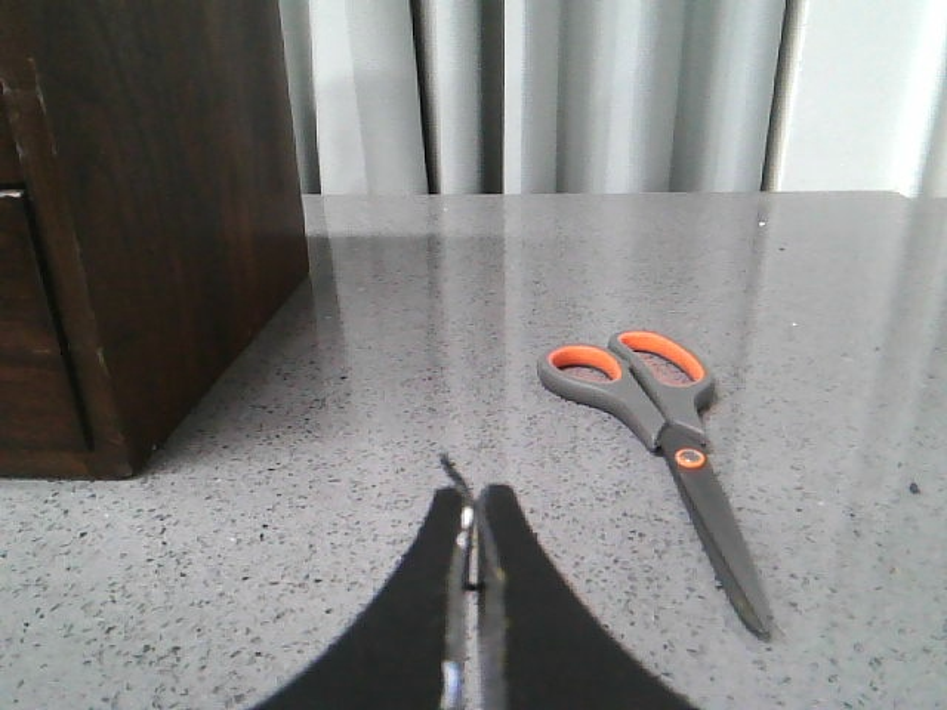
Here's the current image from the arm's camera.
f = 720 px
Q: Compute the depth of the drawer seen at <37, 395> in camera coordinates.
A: 26.9 cm from the camera.
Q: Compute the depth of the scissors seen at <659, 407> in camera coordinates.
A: 31.6 cm from the camera.
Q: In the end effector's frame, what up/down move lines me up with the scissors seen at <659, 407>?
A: You'd move 6.8 cm down.
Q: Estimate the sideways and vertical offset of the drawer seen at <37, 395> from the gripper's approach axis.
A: You'd move 16.1 cm left and 4.3 cm down.
